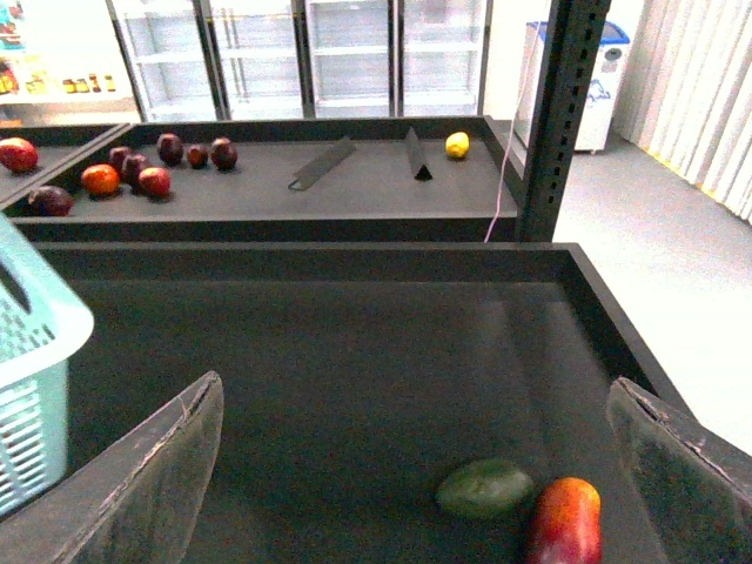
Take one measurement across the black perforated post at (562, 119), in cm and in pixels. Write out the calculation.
True size ~ 7.2 cm
Opposite edges: (533, 114), (579, 123)
Size in the image = sqrt((579 - 533)**2 + (123 - 114)**2) = 47 px
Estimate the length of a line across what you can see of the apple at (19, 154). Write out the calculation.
True size ~ 10.0 cm
Opposite edges: (19, 138), (19, 172)
Size in the image = 172 - 138 = 34 px
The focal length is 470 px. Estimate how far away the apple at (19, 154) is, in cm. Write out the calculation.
Distance = focal length * true size / size in the image = 470 * 10.0 / 34 = 138.2 cm
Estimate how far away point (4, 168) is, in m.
1.422
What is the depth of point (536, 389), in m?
0.630
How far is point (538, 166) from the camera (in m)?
0.771
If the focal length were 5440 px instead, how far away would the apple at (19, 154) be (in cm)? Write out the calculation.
Distance = focal length * true size / size in the image = 5440 * 10.0 / 34 = 1600.0 cm
